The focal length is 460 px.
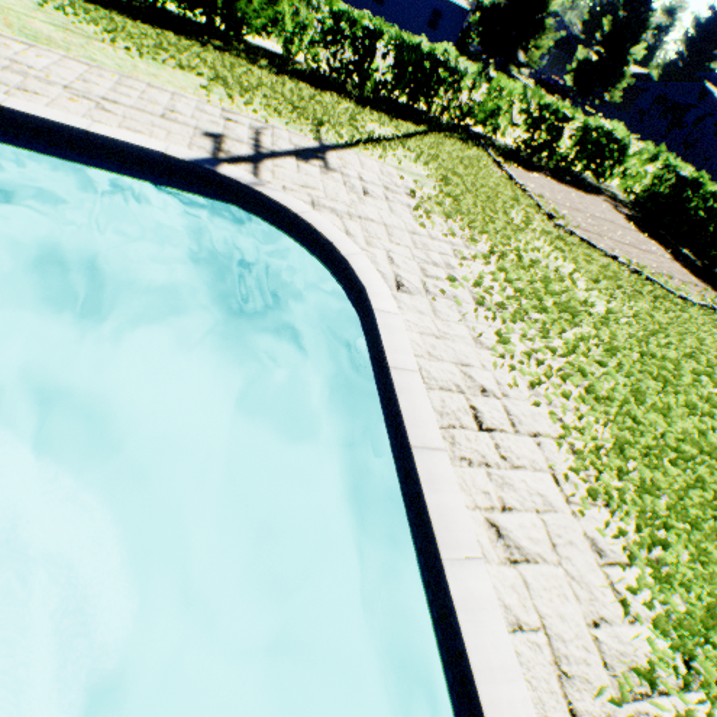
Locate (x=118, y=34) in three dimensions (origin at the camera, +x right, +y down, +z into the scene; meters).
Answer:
(-4.49, -6.08, 8.36)

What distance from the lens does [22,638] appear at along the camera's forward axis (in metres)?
4.32

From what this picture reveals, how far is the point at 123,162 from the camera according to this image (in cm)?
564

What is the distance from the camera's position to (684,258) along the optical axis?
1202 cm

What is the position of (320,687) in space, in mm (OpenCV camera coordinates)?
(-345, 3081, 4664)

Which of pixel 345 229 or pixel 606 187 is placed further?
pixel 606 187

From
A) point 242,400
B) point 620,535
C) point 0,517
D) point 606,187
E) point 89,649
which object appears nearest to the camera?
point 620,535

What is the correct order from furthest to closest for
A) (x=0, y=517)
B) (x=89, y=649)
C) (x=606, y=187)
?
(x=606, y=187) → (x=0, y=517) → (x=89, y=649)

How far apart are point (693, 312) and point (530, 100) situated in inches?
316

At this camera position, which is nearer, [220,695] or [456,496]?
[456,496]

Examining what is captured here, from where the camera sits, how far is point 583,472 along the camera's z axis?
13.5 feet

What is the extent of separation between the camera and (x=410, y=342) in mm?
4603

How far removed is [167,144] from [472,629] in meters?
6.05

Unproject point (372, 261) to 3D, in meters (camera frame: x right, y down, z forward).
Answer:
(0.18, -1.19, 5.55)

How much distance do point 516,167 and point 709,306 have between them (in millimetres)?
6333

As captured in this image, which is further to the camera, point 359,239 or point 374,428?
point 359,239

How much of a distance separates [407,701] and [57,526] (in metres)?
3.92

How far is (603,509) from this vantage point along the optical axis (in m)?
3.87

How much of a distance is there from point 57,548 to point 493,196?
30.1 feet

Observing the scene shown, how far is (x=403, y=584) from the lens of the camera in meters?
3.49

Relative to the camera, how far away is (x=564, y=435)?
433cm

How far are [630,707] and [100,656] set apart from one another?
4.21 metres

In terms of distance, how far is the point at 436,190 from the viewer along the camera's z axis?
853cm
